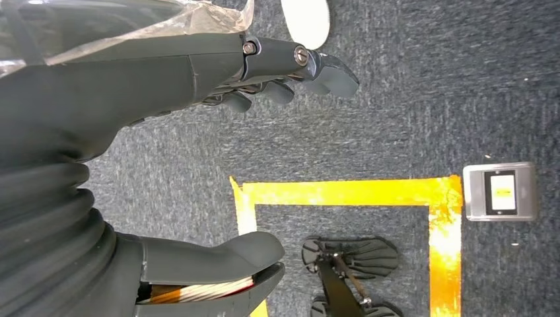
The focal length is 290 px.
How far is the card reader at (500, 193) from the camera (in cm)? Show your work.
Real size ≈ 11.8 cm
Endpoints: (498, 163), (502, 221)
Size in the image = sqrt((502 - 498)^2 + (221 - 163)^2) = 58 px
Distance = focal length * real size / size in the image = 290 * 11.8 / 58 = 59.0 cm
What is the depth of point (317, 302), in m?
0.763
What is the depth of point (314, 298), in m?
0.779
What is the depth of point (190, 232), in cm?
92.3
